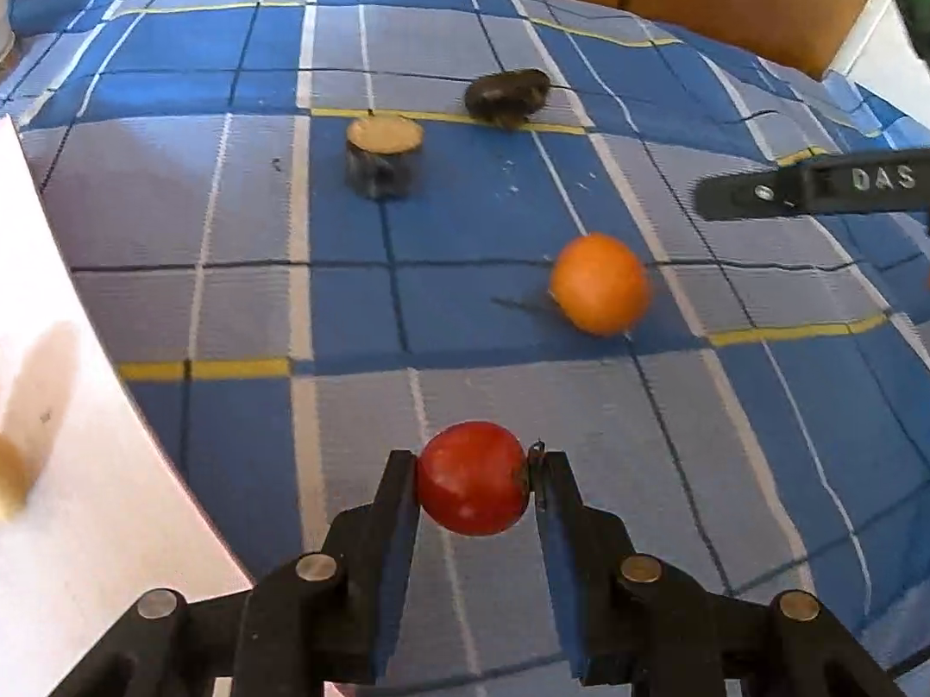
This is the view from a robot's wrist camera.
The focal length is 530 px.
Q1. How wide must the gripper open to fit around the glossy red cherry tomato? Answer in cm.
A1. around 2.3 centimetres

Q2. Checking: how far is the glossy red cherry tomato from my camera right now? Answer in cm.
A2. around 10.5 centimetres

